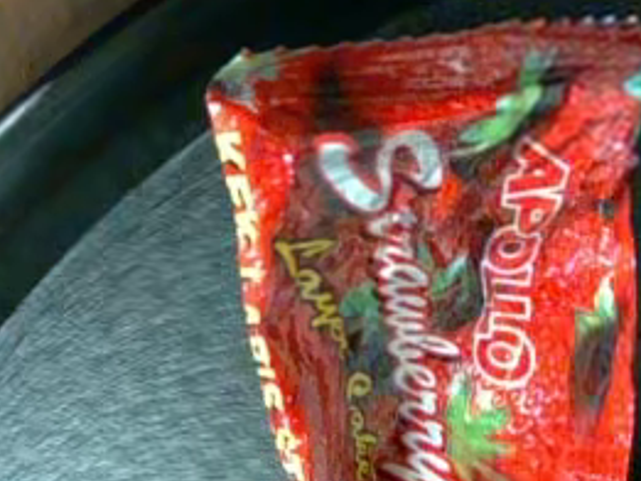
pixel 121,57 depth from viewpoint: 4.1 inches
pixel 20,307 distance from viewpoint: 4.5 inches
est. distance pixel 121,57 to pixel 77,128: 0.4 inches
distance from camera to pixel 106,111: 4.1 inches
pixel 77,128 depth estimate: 4.1 inches
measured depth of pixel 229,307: 4.6 inches
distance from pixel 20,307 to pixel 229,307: 1.2 inches
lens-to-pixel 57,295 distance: 4.5 inches
